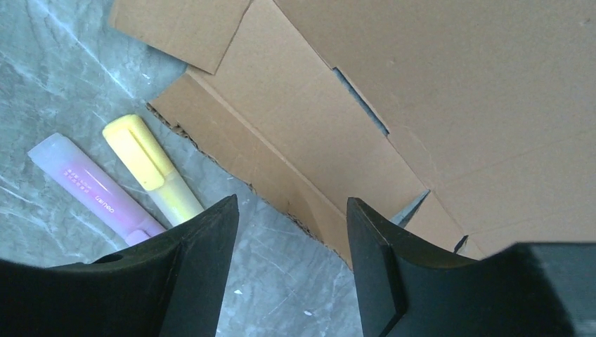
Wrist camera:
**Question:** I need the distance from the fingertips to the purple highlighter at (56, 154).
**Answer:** Around 0.143 m to the purple highlighter at (56, 154).

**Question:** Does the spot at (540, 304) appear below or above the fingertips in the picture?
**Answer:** The spot at (540, 304) appears below the fingertips in the picture.

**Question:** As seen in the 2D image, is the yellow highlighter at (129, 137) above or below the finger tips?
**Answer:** The yellow highlighter at (129, 137) appears above the finger tips in the 2D image.

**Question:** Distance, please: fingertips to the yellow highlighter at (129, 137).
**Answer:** 0.105 m away.

